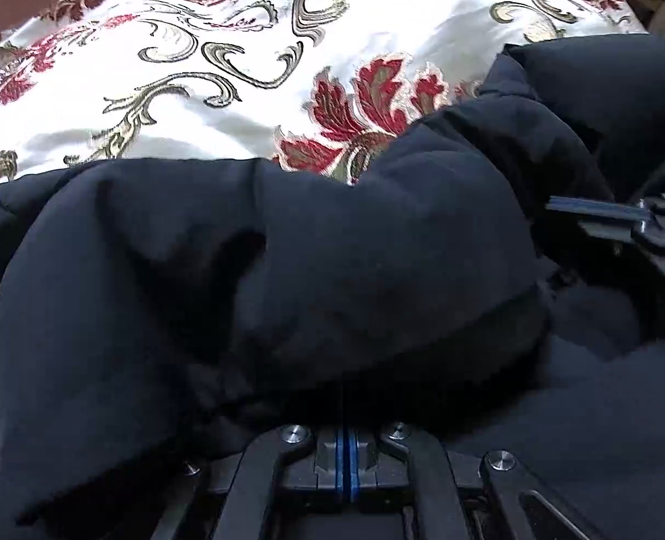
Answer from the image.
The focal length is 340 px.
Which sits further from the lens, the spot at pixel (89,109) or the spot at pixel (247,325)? The spot at pixel (89,109).
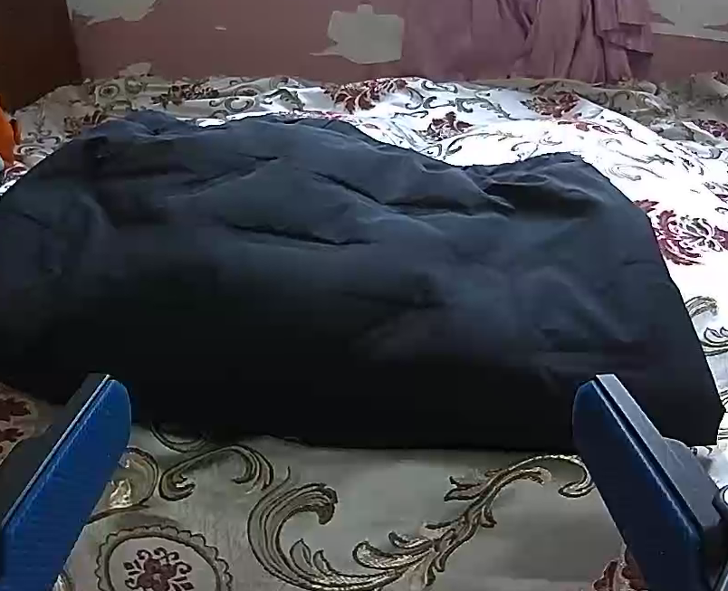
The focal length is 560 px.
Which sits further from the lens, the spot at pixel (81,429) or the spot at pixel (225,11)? The spot at pixel (225,11).
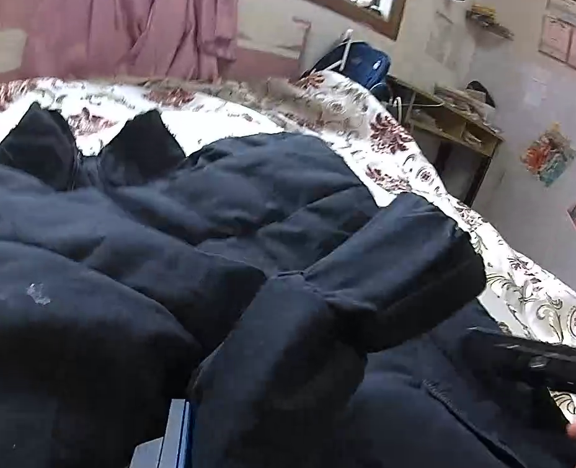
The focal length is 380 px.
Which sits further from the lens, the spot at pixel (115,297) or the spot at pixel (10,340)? The spot at pixel (115,297).
